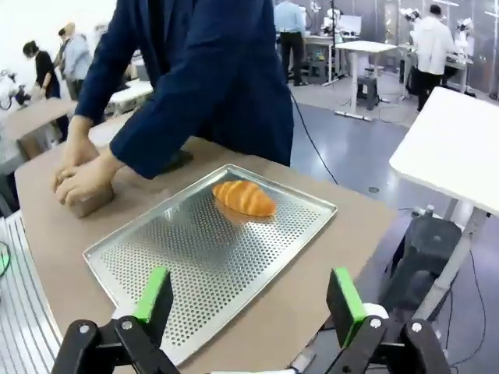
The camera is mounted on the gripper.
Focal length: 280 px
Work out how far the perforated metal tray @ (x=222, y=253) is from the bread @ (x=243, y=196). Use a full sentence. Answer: As the crow flies, the perforated metal tray @ (x=222, y=253) to the bread @ (x=243, y=196) is 11.9 centimeters.
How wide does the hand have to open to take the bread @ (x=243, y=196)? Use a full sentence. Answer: The bread @ (x=243, y=196) has a width of 6.1 centimeters.
